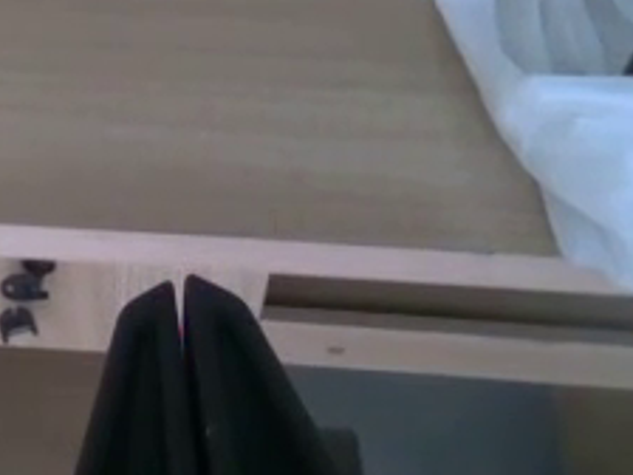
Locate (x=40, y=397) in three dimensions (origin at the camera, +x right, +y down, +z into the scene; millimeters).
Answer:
(-328, 190, 1089)

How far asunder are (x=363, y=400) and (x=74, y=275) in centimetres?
79.8

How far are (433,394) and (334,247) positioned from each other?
829 mm

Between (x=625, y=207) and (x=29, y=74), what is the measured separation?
35.5 cm

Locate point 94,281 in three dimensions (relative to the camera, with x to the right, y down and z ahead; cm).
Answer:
(-13.7, 2.6, 57.6)

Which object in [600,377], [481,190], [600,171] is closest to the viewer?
[600,171]

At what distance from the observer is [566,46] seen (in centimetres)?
68.8

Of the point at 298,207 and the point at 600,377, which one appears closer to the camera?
the point at 298,207

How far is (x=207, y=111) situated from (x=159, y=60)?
5.7 centimetres

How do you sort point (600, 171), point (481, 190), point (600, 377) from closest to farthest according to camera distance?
point (600, 171), point (481, 190), point (600, 377)

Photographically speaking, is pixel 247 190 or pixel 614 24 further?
pixel 614 24

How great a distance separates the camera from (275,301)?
0.65 m

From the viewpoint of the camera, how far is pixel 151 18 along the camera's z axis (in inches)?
26.04

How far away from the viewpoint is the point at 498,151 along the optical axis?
63.1 cm

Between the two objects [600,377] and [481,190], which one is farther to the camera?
[600,377]

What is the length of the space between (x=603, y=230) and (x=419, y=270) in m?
0.10

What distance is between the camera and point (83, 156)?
0.56m

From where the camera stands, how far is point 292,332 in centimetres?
64.0

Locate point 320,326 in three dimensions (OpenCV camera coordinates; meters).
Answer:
(0.001, 0.059, 0.638)

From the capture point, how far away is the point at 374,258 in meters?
0.56

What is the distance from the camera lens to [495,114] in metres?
0.61

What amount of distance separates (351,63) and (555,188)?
0.534ft

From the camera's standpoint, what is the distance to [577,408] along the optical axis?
1.27m
